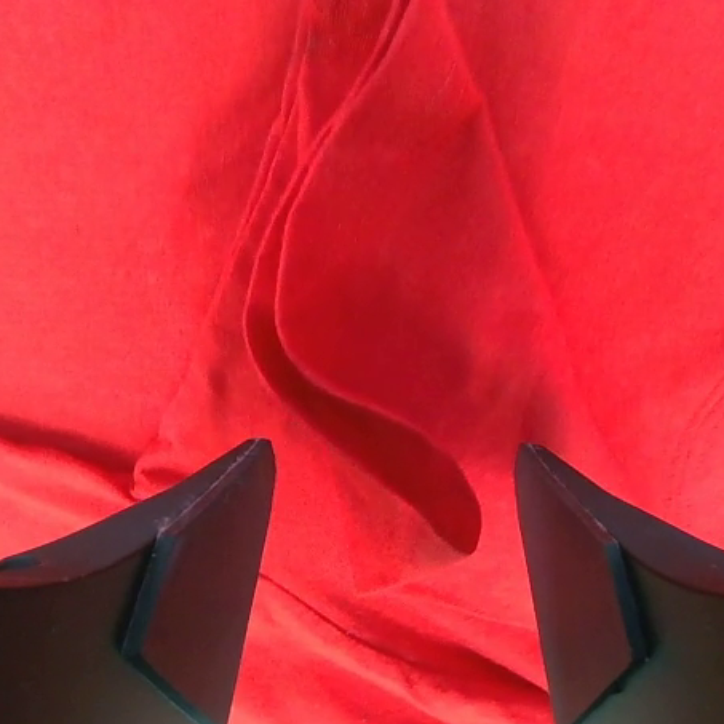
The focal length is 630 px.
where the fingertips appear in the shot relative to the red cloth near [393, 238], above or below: below
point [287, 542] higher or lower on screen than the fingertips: lower
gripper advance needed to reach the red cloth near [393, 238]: 31 mm
